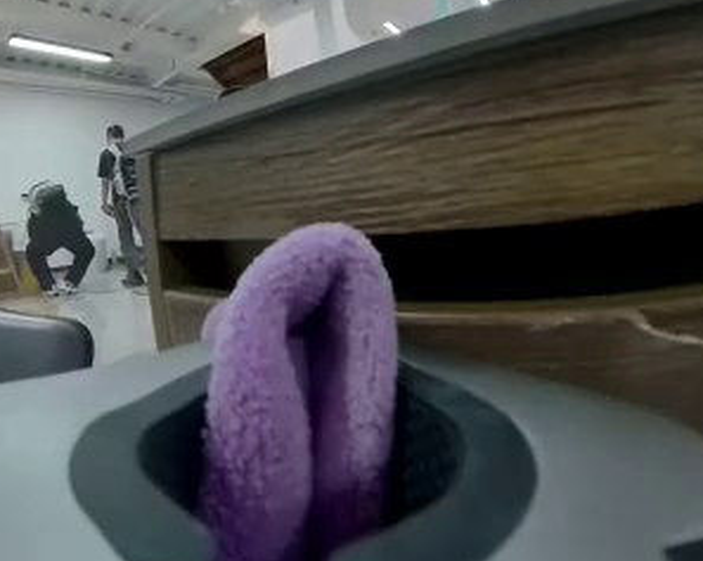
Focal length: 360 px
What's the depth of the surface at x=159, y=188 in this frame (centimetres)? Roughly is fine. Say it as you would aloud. Eighteen centimetres.
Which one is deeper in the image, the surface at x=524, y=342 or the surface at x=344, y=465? The surface at x=524, y=342.
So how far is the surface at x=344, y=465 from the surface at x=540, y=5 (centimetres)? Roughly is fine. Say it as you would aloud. Thirteen centimetres.
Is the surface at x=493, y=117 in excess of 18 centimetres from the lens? No.
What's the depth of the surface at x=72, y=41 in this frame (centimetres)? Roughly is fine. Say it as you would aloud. Two hundred fifty-four centimetres.
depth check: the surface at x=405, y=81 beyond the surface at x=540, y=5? Yes.
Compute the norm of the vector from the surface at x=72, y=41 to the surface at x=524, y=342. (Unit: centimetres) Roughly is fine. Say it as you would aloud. Four hundred fifty-eight centimetres.
